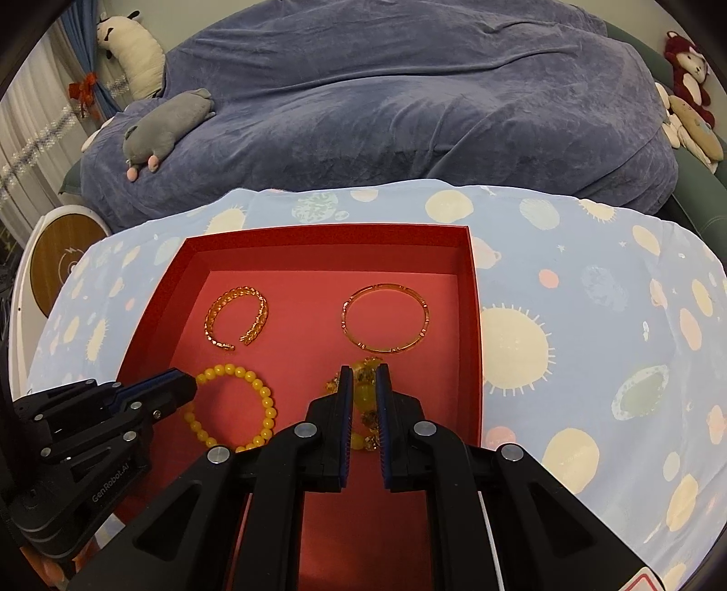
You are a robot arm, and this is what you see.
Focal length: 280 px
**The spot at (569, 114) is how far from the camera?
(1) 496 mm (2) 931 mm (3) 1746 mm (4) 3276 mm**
1

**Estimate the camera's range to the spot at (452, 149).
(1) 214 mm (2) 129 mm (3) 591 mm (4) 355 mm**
3

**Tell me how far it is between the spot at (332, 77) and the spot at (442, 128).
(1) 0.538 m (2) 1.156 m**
1

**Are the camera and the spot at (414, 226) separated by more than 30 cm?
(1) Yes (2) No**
2

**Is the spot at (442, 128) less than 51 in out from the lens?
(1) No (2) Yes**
2

